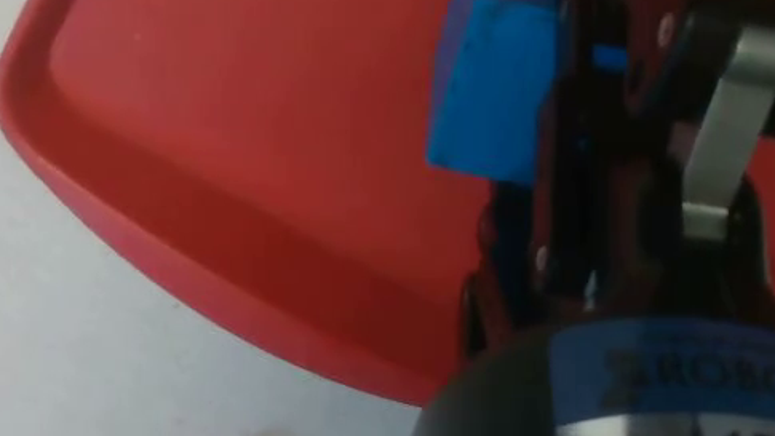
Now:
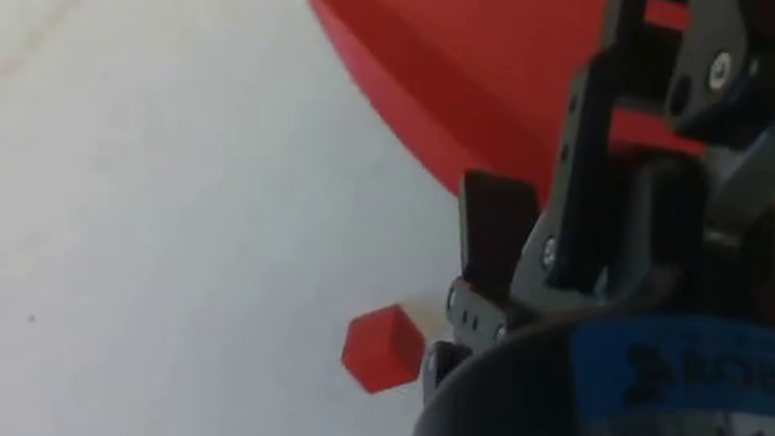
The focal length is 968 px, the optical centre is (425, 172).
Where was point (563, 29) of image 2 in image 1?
[343, 141]
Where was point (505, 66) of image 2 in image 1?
[288, 187]
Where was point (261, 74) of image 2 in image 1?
[8, 227]
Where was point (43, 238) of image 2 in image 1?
out of view
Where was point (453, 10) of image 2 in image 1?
[208, 135]
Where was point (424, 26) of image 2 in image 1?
[179, 156]
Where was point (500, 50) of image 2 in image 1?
[277, 171]
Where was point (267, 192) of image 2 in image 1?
[58, 347]
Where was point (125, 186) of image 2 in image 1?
out of view
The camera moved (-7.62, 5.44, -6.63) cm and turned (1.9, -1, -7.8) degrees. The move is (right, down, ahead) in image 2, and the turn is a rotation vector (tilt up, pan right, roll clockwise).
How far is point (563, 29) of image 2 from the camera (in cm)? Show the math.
Match in image 1: (343, 141)
Lens distortion: small
With the camera's turn undone = (343, 141) rotated by (-1.9, 1, 7.8) degrees = (363, 163)
Disparity in x = 363 - 563 = -200 px
Pixels from centre = 363 - 425 = -62 px
Depth = (focal length · move right - pixels from centre · move ahead) / disparity = (968 · (-7.62) - (-62) · (-6.63)) / (-200) = (-7376.16 - 411.06) / (-200) = -7787.22 / (-200) = 38.9 cm
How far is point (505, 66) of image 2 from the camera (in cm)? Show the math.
Match in image 1: (288, 187)
Lens distortion: small
With the camera's turn undone = (288, 187) rotated by (-1.9, 1, 7.8) degrees = (302, 201)
Disparity in x = 302 - 505 = -203 px
Pixels from centre = 302 - 425 = -123 px
Depth = (focal length · move right - pixels from centre · move ahead) / disparity = (968 · (-7.62) - (-123) · (-6.63)) / (-203) = (-7376.16 - 815.49) / (-203) = -8191.65 / (-203) = 40.4 cm
